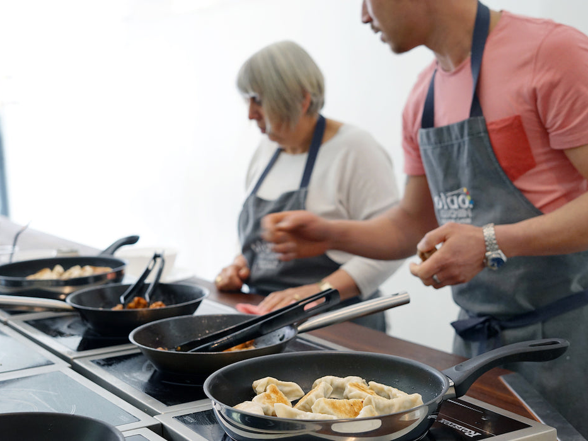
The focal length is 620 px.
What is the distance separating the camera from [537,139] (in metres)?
1.39

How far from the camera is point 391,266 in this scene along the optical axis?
212 cm

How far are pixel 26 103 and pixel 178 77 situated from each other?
153 inches

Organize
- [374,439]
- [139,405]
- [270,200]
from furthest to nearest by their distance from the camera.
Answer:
[270,200], [139,405], [374,439]

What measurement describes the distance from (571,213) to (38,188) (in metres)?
8.39

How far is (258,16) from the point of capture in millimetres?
4603

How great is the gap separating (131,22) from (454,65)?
17.6 feet

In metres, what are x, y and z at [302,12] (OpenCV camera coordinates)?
(0.06, -1.40, 4.17)

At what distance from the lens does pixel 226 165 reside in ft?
16.7

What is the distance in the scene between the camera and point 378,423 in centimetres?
63

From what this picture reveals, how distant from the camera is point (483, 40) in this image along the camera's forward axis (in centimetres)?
146

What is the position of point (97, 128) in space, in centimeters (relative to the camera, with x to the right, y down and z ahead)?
(-227, -106, 715)

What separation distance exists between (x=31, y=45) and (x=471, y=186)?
7.55 metres

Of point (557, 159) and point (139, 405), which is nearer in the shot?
point (139, 405)

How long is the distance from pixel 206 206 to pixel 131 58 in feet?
6.63

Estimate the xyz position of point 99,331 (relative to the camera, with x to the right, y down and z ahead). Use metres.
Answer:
(-0.39, 0.22, 1.23)

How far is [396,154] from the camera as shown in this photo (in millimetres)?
3496

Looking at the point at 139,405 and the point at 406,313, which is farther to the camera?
the point at 406,313

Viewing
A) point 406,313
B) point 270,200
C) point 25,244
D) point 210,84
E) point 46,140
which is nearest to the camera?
point 270,200

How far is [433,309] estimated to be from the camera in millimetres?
3364

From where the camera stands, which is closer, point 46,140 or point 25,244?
point 25,244

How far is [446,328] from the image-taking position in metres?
3.29

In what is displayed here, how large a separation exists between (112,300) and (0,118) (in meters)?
8.40
